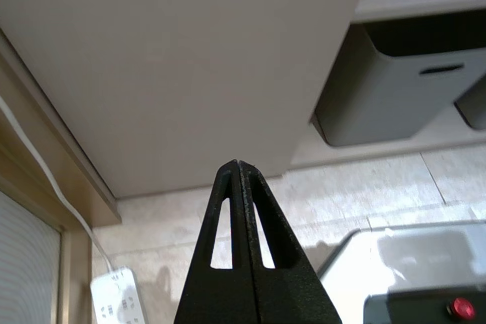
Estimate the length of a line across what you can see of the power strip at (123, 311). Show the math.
Actual size ≈ 9.5 cm
Endpoints: (96, 318), (141, 308)
Size in the image = √((141 - 96)² + (318 - 308)²) = 46 px
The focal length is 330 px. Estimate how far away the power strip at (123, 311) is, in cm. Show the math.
Distance = focal length · actual size / size in the image = 330 · 9.5 / 46 = 68.2 cm
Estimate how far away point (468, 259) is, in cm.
47.7
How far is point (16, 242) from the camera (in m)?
0.492
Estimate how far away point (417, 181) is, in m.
0.803
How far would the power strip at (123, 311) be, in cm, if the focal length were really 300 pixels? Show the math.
Distance = focal length · actual size / size in the image = 300 · 9.5 / 46 = 62.0 cm
